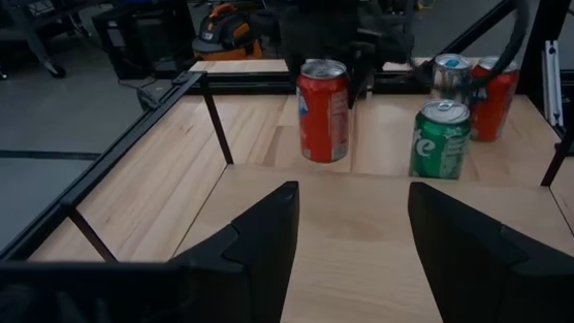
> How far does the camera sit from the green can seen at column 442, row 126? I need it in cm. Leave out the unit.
37.4
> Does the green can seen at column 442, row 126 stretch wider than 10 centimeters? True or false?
False.
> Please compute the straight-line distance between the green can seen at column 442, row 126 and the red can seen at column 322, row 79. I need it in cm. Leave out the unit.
14.5
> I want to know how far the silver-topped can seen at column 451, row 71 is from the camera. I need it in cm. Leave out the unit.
47.5
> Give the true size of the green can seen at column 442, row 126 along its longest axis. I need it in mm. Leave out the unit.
96
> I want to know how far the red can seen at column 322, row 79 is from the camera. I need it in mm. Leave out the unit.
344
